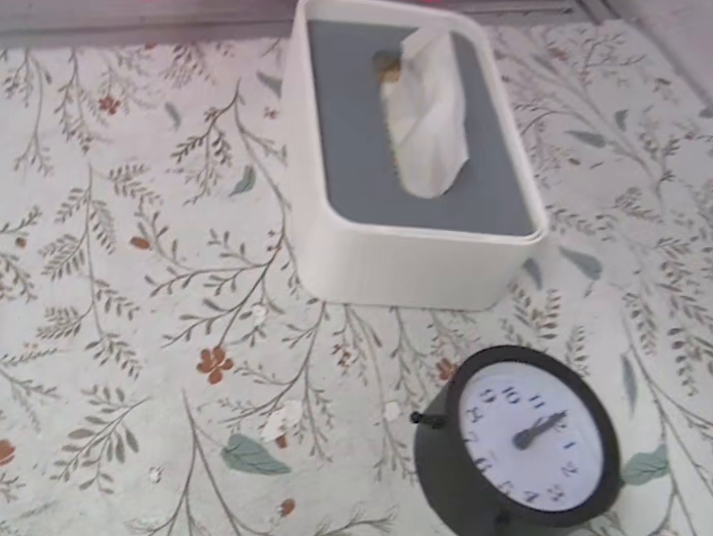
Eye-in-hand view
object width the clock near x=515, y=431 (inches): 3.8
